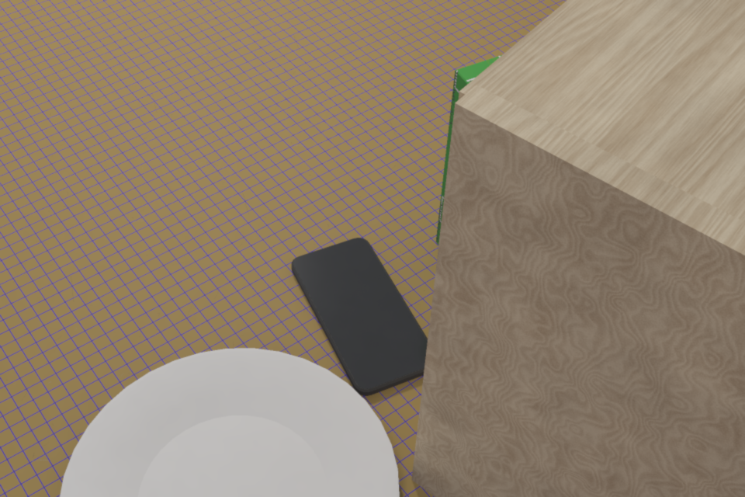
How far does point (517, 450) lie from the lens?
22.64 inches

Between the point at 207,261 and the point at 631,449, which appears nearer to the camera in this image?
the point at 631,449

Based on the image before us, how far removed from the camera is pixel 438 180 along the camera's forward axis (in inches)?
35.03

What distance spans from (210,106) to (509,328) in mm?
528

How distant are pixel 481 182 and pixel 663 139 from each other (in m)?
0.082

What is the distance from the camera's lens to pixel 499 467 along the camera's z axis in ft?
1.971

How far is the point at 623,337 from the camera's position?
0.453 m

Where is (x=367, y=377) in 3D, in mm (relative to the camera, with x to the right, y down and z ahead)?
(-4, 97, 738)

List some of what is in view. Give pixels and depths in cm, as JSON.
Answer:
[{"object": "phone", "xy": [362, 315], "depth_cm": 77.6}]

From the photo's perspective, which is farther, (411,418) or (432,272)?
(432,272)

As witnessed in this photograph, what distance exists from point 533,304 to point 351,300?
12.55 inches

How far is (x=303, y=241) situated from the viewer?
83.7 centimetres

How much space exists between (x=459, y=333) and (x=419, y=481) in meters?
0.185

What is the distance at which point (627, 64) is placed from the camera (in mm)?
455

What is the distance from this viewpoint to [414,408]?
2.397ft

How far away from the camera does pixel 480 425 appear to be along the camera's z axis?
1.918 ft

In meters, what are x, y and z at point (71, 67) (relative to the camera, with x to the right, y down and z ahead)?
(-0.300, -0.180, 0.981)

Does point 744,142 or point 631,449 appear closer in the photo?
point 744,142
